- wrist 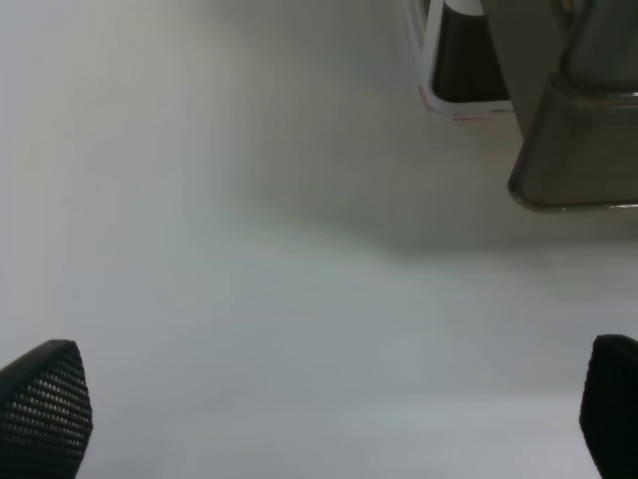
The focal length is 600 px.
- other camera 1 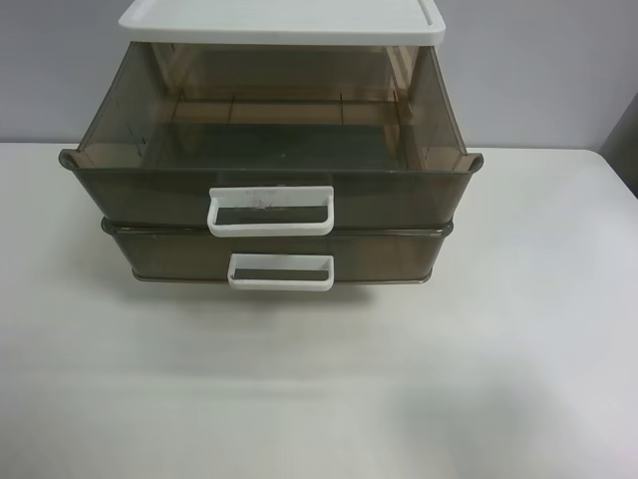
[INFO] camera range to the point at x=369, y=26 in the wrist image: 33.4 centimeters
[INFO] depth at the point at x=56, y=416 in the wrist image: 10.9 centimeters
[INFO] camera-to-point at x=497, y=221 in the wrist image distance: 26.3 centimeters
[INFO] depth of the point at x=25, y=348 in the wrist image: 22.3 centimeters
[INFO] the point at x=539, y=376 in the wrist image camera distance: 22.6 centimeters
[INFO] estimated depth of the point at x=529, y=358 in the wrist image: 23.0 centimeters
